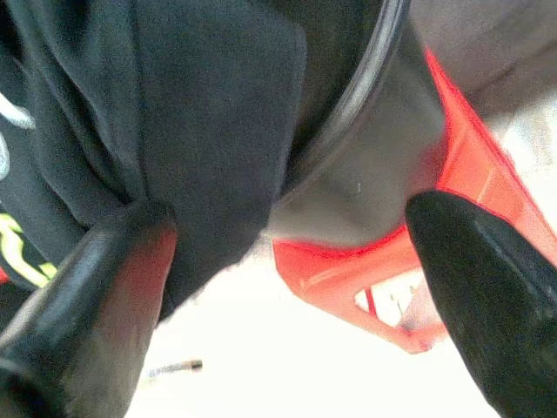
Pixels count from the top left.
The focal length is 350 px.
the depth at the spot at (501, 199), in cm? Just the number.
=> 26.9
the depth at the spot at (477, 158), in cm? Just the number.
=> 27.5
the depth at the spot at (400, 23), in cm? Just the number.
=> 14.2
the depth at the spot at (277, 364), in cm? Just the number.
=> 86.2
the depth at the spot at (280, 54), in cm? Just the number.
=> 10.6
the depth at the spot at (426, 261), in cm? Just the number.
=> 8.9
